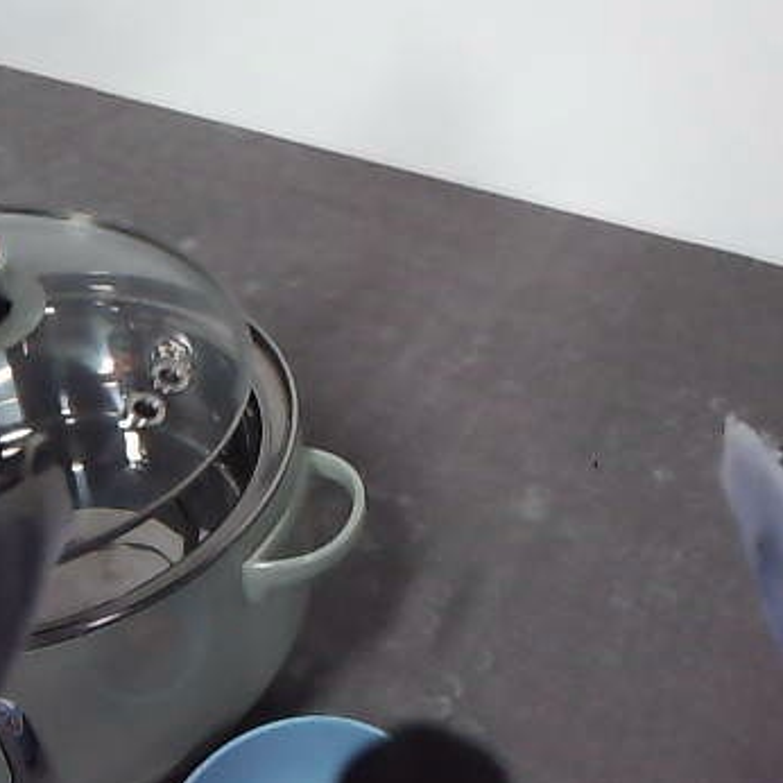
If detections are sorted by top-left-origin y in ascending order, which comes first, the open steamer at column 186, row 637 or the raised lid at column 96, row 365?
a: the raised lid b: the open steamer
a
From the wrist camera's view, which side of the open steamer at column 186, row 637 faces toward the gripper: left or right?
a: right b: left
a
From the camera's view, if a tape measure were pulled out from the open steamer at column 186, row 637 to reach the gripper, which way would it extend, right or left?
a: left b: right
b
